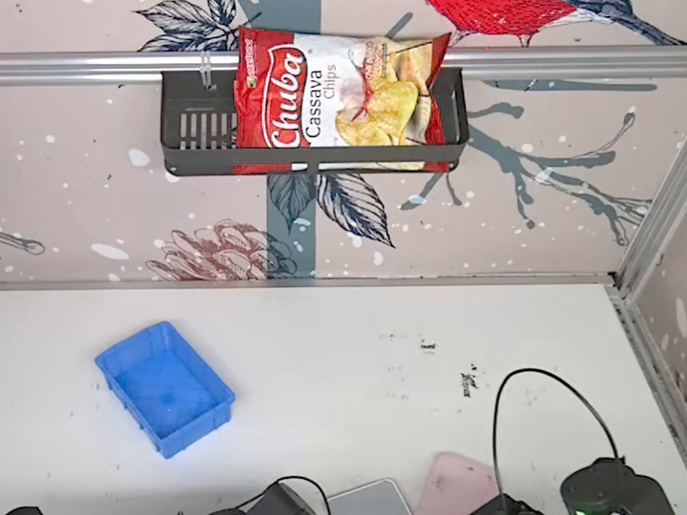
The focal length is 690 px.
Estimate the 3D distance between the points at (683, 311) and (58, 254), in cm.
105.3
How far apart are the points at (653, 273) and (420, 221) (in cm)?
41.9
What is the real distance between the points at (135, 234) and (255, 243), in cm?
21.0
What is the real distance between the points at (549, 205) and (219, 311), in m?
0.588
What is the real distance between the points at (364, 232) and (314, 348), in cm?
25.0
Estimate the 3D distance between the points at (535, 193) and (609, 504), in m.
0.754
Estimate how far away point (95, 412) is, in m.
1.075
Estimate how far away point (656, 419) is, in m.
1.054
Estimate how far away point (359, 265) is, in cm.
125.0
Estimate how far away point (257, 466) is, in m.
1.002
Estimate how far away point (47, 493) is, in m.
0.978
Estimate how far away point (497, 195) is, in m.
1.159
